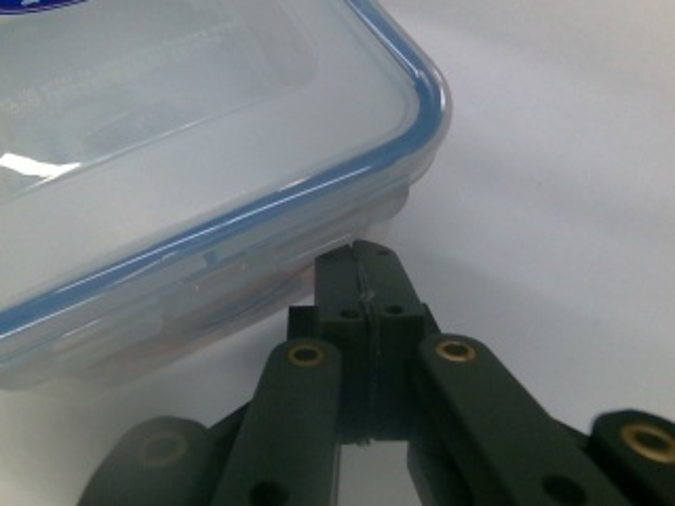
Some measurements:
need distance point (355, 247) to point (209, 437)
(Unit: cm)

6.8 cm

camera to point (591, 232) distance pls
(Unit: cm)

16.0 cm

Which sits further from the lens, point (13, 43) or point (355, 247)?

point (13, 43)

Compute the depth of point (193, 397) in camera coordinates. (Unit: cm)

13.0 cm

